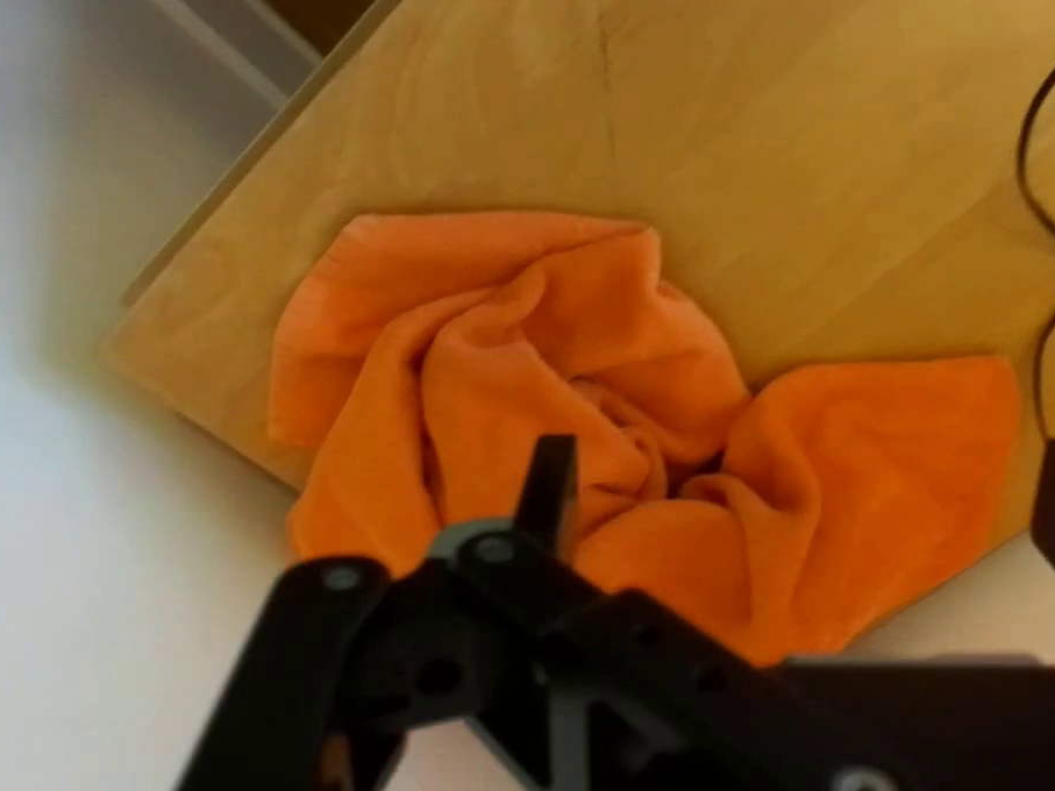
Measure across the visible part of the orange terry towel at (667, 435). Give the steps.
Real size: about 41.8 cm
Opposite edges: (275, 344), (993, 512)
Apparent size = sqrt((993 - 275)^2 + (512 - 344)^2) = 737 px
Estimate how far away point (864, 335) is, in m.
0.476
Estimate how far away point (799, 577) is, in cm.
42.9
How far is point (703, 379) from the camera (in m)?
0.441
